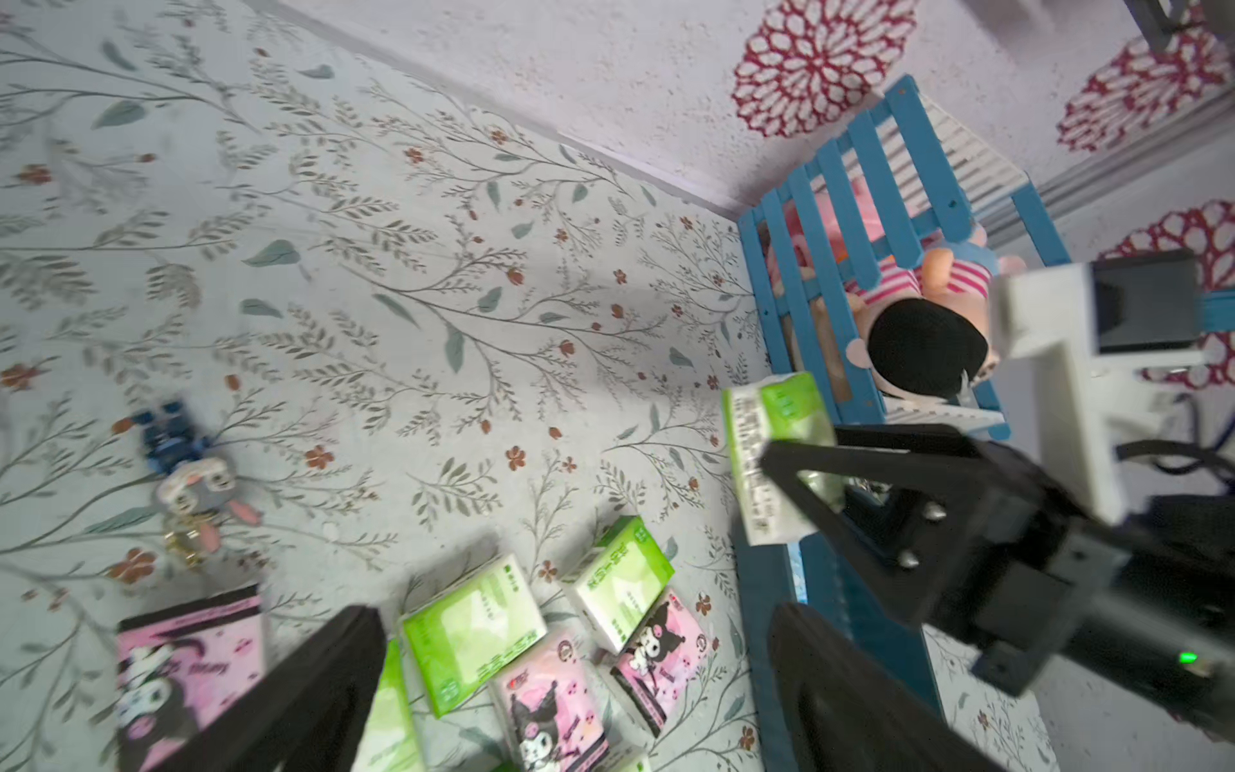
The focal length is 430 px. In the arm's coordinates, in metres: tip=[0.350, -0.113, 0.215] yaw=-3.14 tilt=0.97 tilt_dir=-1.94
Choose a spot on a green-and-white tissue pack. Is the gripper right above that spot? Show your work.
Green-and-white tissue pack: pixel (774, 408)
Spot straight below the gripper: (430, 598)
Error right in the picture ≈ 0.120 m
Error up in the picture ≈ 0.080 m
Picture right, in the arm's axes = (cos(yaw), sin(yaw)) = (cos(-3.14), sin(-3.14)) = (-1.000, -0.002)
Picture up, in the arm's axes = (-sin(yaw), cos(yaw)) = (0.002, -1.000)
Move = error right × picture right + error up × picture up = 0.120 × (-1.000, -0.002) + 0.080 × (0.002, -1.000) = (-0.120, -0.080) m
New position = tip + move = (0.350, -0.113) + (-0.120, -0.080) = (0.230, -0.193) m
Length of the move = √((-0.120)² + (-0.080)²) = 0.144 m
Lined up (within 0.02 m)? 0.144 ≥ 0.02, so no
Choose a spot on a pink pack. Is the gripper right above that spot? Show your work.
Pink pack: pixel (542, 695)
Spot straight below the gripper: (430, 598)
Error right in the picture ≈ 0.072 m
Error up in the picture ≈ -0.050 m
Picture right, in the arm's axes = (cos(yaw), sin(yaw)) = (cos(-3.14), sin(-3.14)) = (-1.000, -0.002)
Picture up, in the arm's axes = (-sin(yaw), cos(yaw)) = (0.002, -1.000)
Move = error right × picture right + error up × picture up = 0.072 × (-1.000, -0.002) + (-0.050) × (0.002, -1.000) = (-0.072, 0.050) m
New position = tip + move = (0.350, -0.113) + (-0.072, 0.050) = (0.278, -0.063) m
Length of the move = √((-0.072)² + 0.050²) = 0.088 m
Lined up (within 0.02 m)? 0.088 ≥ 0.02, so no
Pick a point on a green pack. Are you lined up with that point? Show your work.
Green pack: pixel (615, 585)
Spot straight below the gripper: (430, 598)
Error right in the picture ≈ 0.125 m
Error up in the picture ≈ 0.007 m
Picture right, in the arm's axes = (cos(yaw), sin(yaw)) = (cos(-3.14), sin(-3.14)) = (-1.000, -0.002)
Picture up, in the arm's axes = (-sin(yaw), cos(yaw)) = (0.002, -1.000)
Move = error right × picture right + error up × picture up = 0.125 × (-1.000, -0.002) + 0.007 × (0.002, -1.000) = (-0.125, -0.007) m
New position = tip + move = (0.350, -0.113) + (-0.125, -0.007) = (0.225, -0.120) m
Length of the move = √((-0.125)² + (-0.007)²) = 0.125 m
Lined up (within 0.02 m)? 0.125 ≥ 0.02, so no
